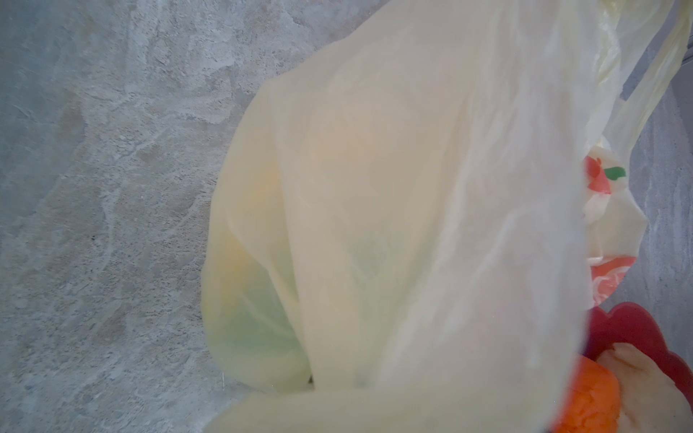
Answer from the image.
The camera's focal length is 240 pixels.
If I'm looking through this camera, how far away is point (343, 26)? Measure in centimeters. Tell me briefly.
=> I'd say 23.5 cm.
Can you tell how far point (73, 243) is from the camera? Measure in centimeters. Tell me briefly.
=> Somewhere near 14.4 cm.
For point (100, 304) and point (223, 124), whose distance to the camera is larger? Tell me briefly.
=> Point (223, 124) is deeper.
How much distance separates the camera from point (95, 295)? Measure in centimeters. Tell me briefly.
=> It's about 14.2 cm away.
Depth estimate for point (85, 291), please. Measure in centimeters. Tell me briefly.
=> Somewhere near 14.1 cm.
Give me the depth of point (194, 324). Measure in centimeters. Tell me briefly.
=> It's about 15.5 cm away.
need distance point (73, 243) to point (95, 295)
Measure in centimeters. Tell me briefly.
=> Roughly 3.2 cm in a straight line.
